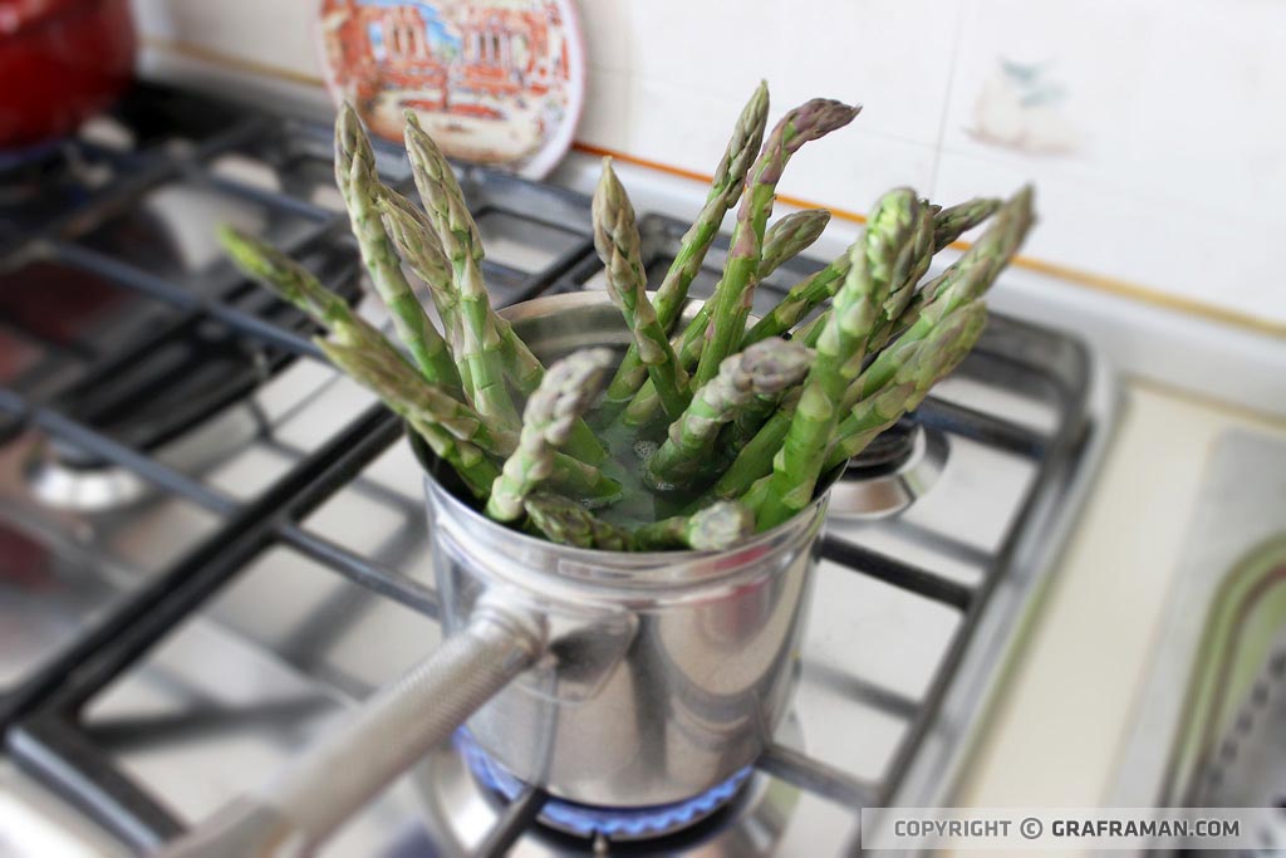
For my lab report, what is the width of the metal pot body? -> 0.143 metres
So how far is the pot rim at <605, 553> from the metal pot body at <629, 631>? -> 0.036 metres
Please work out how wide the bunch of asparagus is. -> 0.229 metres
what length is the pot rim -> 0.130 metres
